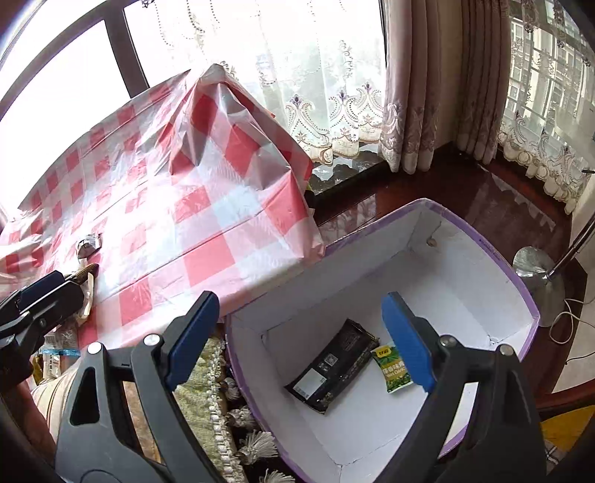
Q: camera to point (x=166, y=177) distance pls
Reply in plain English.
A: That's 37.3 cm.
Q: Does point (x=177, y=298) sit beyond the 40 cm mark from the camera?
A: nope
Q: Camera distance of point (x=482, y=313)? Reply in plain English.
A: Roughly 24.9 cm from the viewpoint.
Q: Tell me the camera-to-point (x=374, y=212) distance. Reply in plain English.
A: It's roughly 113.1 cm from the lens.
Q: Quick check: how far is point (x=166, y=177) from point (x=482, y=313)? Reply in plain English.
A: Around 58.8 cm.
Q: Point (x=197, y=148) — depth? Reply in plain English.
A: It's roughly 33.6 cm from the lens.
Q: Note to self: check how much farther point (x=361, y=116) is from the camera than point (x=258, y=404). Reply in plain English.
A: That's about 84.5 cm.
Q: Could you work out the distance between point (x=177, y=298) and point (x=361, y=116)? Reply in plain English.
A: About 112.0 cm apart.
